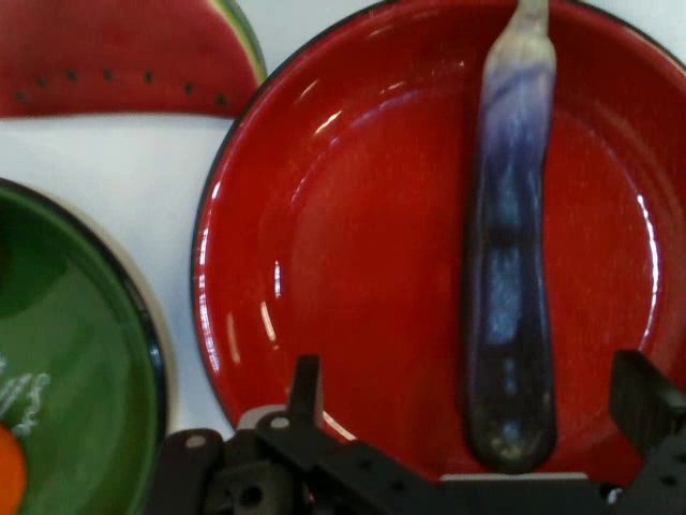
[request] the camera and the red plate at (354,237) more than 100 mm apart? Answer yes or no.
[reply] yes
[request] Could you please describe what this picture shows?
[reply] A black gripper is positioned over a red dish holding a long purple eggplant, with a watermelon slice and a green dish with something orange in it nearby on a white surface.
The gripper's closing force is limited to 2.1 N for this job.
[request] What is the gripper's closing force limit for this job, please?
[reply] 2.1 N
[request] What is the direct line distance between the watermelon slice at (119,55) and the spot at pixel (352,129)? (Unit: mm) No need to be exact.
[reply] 118 mm
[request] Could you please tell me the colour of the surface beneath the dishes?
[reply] The surface is white.
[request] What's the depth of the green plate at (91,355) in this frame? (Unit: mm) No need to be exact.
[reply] 329 mm
